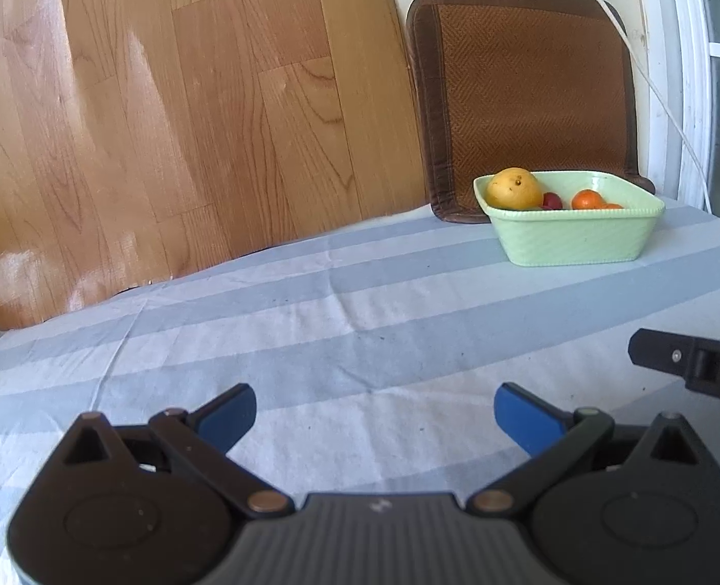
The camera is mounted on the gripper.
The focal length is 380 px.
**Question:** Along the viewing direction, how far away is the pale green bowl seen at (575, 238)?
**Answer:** The depth is 10.9 inches.

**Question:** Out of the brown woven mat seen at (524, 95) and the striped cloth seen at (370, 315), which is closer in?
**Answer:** The striped cloth is closer to the camera.

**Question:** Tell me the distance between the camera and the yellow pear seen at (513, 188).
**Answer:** Close to 14.3 inches.

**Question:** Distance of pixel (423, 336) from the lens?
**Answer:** 10.0 inches.

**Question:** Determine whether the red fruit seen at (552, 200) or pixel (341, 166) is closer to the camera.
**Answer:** The nearer one is the red fruit seen at (552, 200).

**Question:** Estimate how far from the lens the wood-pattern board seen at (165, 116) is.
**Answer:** Roughly 15.5 inches.

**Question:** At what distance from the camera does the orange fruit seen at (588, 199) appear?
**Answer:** Approximately 14.1 inches.

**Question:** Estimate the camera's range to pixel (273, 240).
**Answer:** About 19.4 inches.

